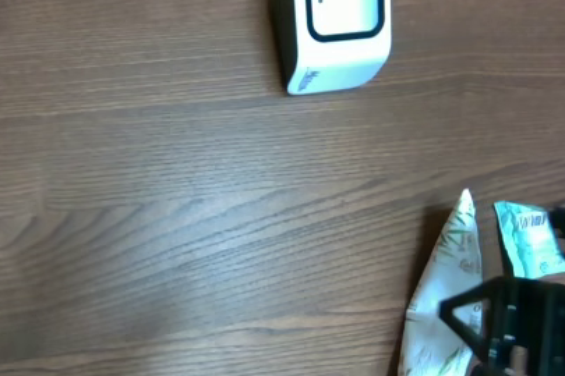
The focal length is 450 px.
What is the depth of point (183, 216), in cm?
41.6
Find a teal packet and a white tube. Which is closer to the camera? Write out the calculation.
Teal packet: at (536, 256), depth ≈ 46.5 cm
White tube: at (435, 354), depth ≈ 40.9 cm
Compare the depths: 40.9 < 46.5
Closer to the camera: white tube
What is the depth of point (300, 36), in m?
0.380
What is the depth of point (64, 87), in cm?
40.9
